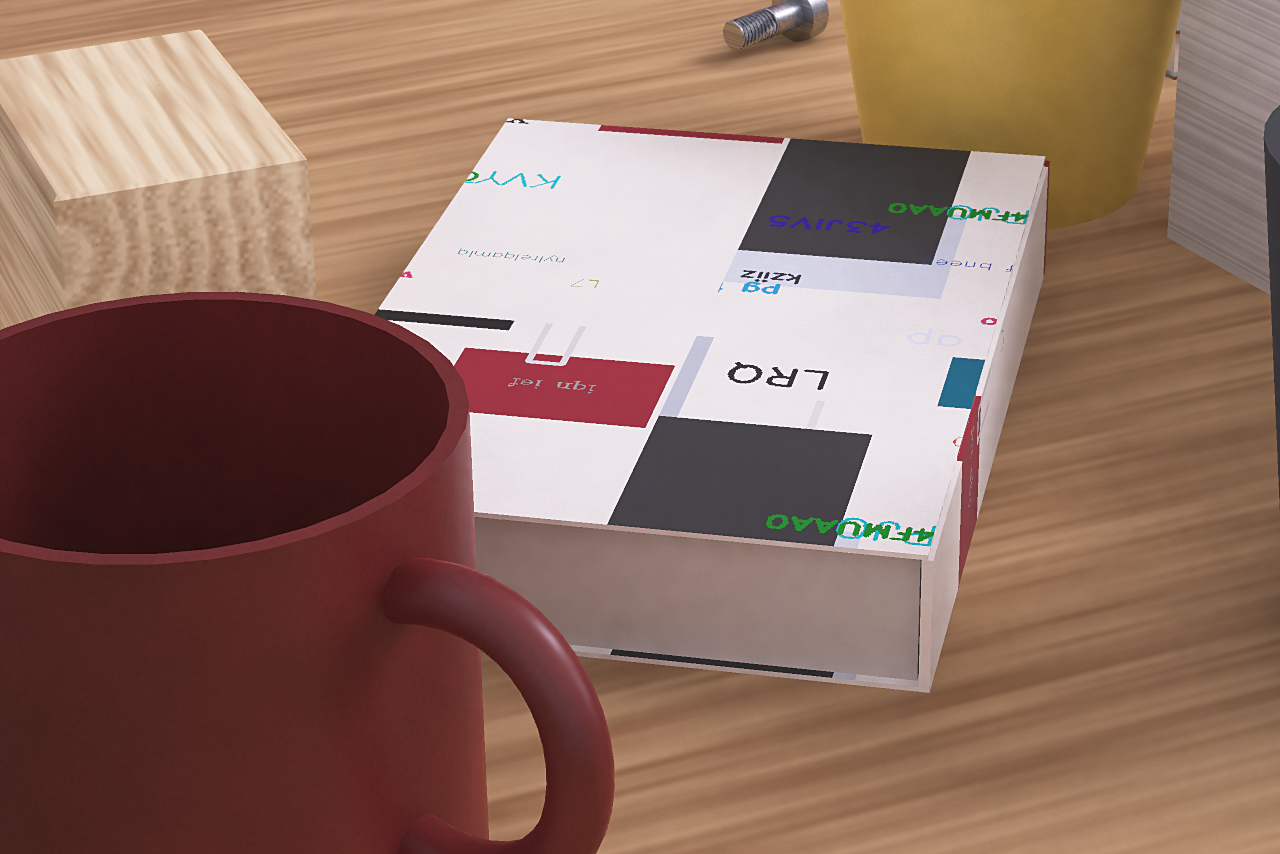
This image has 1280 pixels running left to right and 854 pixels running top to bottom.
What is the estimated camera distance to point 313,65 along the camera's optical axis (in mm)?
855

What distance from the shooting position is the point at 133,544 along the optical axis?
0.558m

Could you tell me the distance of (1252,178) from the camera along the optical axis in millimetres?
718

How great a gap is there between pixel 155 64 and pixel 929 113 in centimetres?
17.7

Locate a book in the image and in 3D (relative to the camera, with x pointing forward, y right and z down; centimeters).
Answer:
(733,385), at (62.6, 1.8, -0.8)

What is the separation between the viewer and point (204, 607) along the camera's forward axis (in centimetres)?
46.7

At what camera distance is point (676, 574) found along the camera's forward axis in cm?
58.3

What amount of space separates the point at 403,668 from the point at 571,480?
109 mm

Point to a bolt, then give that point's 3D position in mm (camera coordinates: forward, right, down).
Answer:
[778,22], at (853, 36, -105)

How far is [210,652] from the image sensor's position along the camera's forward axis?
47.0cm

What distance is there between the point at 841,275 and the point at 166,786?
234 millimetres

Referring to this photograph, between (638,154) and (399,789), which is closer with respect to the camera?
(399,789)

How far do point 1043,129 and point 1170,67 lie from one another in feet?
0.367

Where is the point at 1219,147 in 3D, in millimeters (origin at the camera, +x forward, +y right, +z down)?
(725, 128, -62)

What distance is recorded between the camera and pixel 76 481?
54.7 cm

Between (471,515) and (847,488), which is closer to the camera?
(471,515)

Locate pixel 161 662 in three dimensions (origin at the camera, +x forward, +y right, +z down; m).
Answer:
(0.470, -0.068, 0.034)

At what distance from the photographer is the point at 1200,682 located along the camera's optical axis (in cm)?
58.2

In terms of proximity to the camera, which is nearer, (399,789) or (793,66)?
(399,789)
